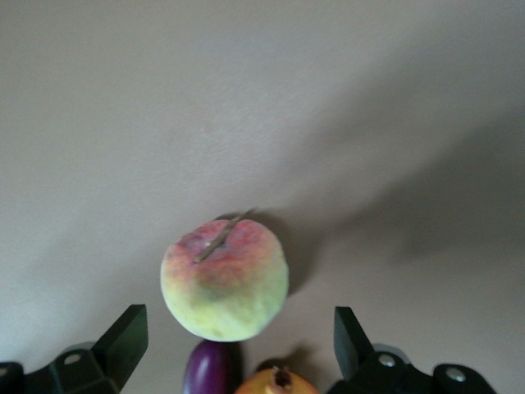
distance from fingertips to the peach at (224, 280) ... 2.3 cm.
